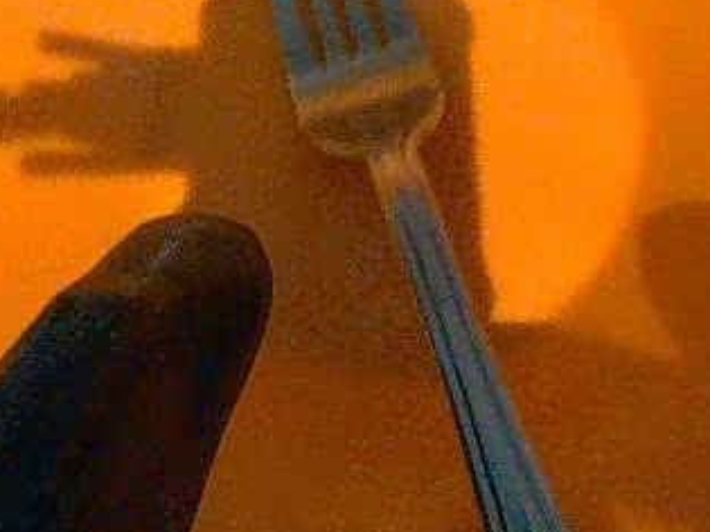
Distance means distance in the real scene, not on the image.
[INFO] Euclidean the spot at pixel (x=127, y=213)–the spot at pixel (x=681, y=361): 0.089 meters
[INFO] farther item, the spot at pixel (x=681, y=361) vs the spot at pixel (x=39, y=32): the spot at pixel (x=39, y=32)
[INFO] distant one of the spot at pixel (x=255, y=242), the spot at pixel (x=548, y=161): the spot at pixel (x=548, y=161)
[INFO] the spot at pixel (x=657, y=30) z-depth: 0.139 meters
[INFO] the spot at pixel (x=465, y=339) camera range: 0.102 meters
